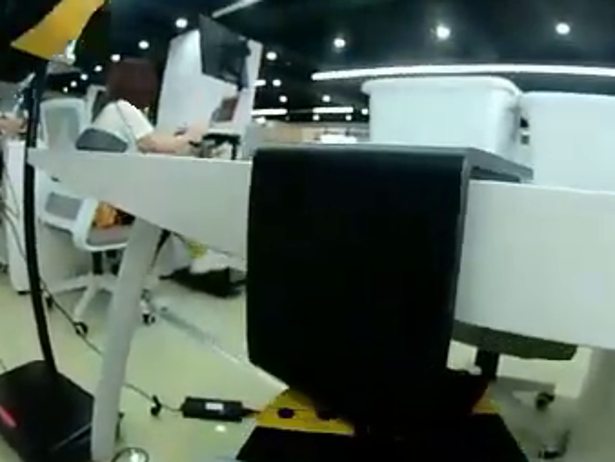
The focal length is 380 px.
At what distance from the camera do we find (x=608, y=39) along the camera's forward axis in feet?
9.84

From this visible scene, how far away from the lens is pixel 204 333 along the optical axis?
166.3 cm

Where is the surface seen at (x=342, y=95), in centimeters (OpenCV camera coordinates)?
(47.0, -193.6, 525.7)

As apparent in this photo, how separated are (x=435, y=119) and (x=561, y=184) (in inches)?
14.48

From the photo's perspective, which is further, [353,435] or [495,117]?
[495,117]

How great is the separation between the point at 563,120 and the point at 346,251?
0.89m

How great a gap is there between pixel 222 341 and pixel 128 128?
1006mm

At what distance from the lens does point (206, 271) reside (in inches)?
88.62

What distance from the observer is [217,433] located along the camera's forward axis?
38.82 inches

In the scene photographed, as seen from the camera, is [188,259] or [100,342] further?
[188,259]

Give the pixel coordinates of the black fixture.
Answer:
(355, 277)

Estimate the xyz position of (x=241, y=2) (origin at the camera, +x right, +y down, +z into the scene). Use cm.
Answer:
(-96.7, -278.6, 417.1)

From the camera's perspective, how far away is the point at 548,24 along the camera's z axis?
3.25m

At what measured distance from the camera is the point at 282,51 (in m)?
5.19

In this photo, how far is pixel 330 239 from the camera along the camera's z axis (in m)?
0.08

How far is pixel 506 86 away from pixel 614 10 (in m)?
3.54

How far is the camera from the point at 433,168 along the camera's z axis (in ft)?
0.22

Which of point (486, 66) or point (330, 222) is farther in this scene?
point (486, 66)
